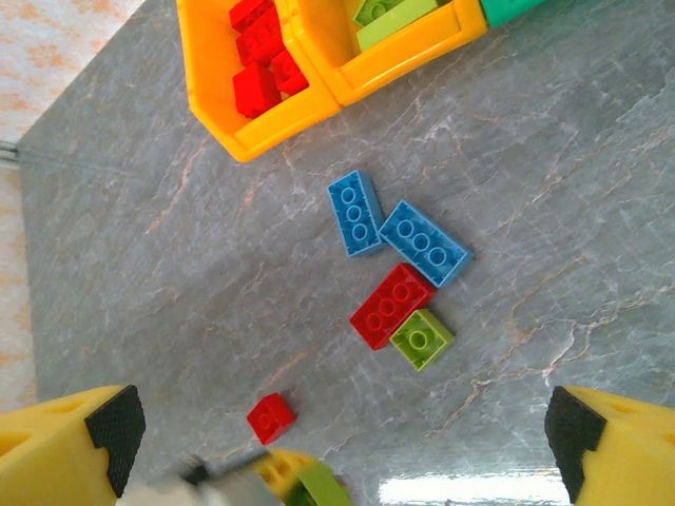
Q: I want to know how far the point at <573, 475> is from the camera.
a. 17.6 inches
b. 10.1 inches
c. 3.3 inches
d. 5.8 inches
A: c.
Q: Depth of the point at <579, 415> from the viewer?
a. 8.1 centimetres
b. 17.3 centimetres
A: a.
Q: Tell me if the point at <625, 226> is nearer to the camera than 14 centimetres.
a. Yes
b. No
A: b.
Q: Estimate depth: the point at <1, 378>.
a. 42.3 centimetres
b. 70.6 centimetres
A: b.
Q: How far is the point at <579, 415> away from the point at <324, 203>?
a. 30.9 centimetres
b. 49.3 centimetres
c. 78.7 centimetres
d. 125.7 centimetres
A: a.
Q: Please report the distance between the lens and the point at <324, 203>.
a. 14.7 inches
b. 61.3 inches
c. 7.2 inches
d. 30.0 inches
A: a.
